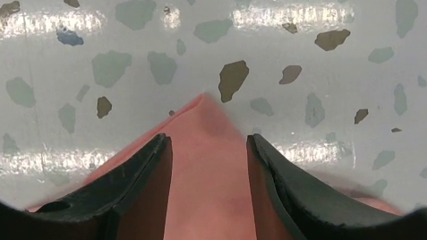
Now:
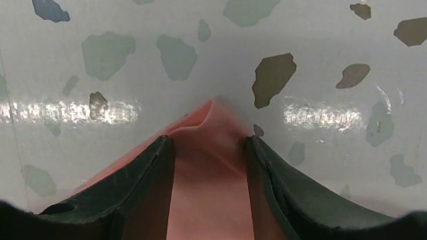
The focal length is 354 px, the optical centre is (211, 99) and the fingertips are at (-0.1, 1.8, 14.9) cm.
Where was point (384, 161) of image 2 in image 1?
[321, 139]
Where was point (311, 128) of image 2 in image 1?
[264, 116]
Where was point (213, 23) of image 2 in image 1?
[187, 41]
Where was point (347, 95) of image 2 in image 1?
[288, 89]
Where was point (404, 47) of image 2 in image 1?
[323, 51]
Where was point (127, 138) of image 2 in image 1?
[127, 133]
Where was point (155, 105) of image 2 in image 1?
[148, 104]
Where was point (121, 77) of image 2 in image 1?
[121, 84]
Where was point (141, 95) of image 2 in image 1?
[137, 97]
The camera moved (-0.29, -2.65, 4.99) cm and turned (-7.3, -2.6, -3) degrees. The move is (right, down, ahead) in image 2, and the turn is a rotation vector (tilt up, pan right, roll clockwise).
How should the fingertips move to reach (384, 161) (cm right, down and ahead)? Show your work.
In image 1: (321, 139)
Lens distortion: small
With the camera's turn undone = (321, 139) rotated by (7.3, 2.6, 3) degrees = (337, 100)
Shift in y = 100 − 161 = -61 px
Pixels from centre = 100 − 99 = 1 px
Depth = (focal length × move down − pixels from centre × move ahead) / shift = (354 × (-2.65) − 1 × 4.99) / (-61) = (-938.1 − 4.99) / (-61) = -943.09 / (-61) = 15.5 cm
Right of the camera = (x − centre x) × depth / focal length = (384 − 211) × 15.5 / 354 = 7.6 cm
Down from the camera = (y − centre y) × depth / focal length = (161 − 99) × 15.5 / 354 = 2.7 cm
From the fingertips = (right, down, depth) − fingertips = (7.6, 2.7, 15.5) − (-0.1, 1.8, 14.9) = (7.7, 0.9, 0.6) cm
Is that point where the fingertips would close? no
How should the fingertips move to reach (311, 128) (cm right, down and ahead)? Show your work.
In image 1: (264, 116)
Lens distortion: small
With the camera's turn undone = (264, 116) rotated by (7.3, 2.6, 3) degrees = (281, 74)
Shift in y = 74 − 128 = -54 px
Pixels from centre = 74 − 99 = -25 px
Depth = (focal length × move down − pixels from centre × move ahead) / shift = (354 × (-2.65) − (-25) × 4.99) / (-54) = (-938.1 − (-124.75)) / (-54) = -813.35 / (-54) = 15.1 cm
Right of the camera = (x − centre x) × depth / focal length = (311 − 211) × 15.1 / 354 = 4.3 cm
Down from the camera = (y − centre y) × depth / focal length = (128 − 99) × 15.1 / 354 = 1.2 cm
From the fingertips = (right, down, depth) − fingertips = (4.3, 1.2, 15.1) − (-0.1, 1.8, 14.9) = (4.4, -0.6, 0.2) cm
Is that point where the fingertips would close? maybe
